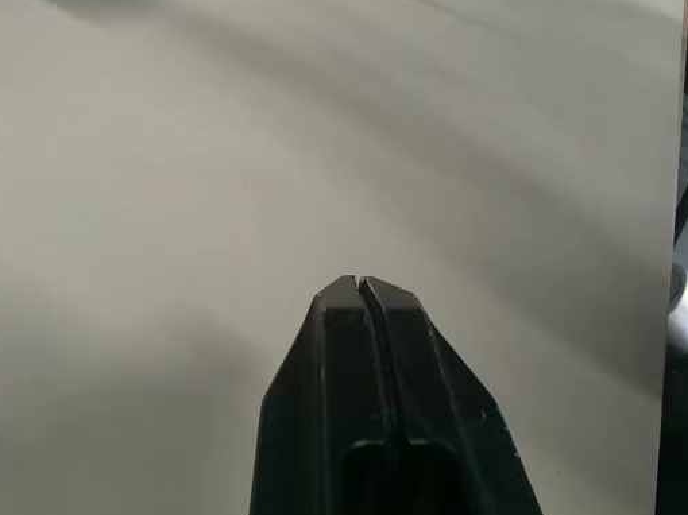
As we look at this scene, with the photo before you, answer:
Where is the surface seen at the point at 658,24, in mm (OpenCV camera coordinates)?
(209, -155, 363)

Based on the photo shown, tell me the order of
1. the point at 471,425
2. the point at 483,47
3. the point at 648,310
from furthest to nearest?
1. the point at 483,47
2. the point at 648,310
3. the point at 471,425

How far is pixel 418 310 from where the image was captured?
0.076m

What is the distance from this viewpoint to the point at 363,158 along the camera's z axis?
0.214 m

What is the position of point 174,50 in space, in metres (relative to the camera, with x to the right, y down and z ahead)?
(-0.071, -0.087, 0.220)

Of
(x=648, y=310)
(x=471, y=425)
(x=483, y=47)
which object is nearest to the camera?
(x=471, y=425)

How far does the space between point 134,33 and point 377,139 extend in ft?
0.368

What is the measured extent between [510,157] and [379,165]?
0.067 m

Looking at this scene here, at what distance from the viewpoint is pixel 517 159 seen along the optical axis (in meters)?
0.244

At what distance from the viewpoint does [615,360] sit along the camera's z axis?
19.4cm

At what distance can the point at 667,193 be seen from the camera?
264mm

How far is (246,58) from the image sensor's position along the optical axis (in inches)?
9.03

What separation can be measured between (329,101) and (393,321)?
0.567ft

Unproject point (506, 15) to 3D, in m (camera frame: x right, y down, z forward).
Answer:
(0.095, -0.142, 0.317)

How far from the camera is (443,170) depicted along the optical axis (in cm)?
22.4

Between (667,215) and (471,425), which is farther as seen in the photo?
(667,215)

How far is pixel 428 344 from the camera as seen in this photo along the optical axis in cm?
7.1

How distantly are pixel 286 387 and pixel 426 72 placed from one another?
0.225 meters

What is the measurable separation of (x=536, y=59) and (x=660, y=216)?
0.109m

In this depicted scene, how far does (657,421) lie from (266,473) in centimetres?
17.2

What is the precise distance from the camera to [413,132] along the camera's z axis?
9.16 inches

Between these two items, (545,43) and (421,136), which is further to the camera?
(545,43)

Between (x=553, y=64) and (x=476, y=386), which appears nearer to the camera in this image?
(x=476, y=386)
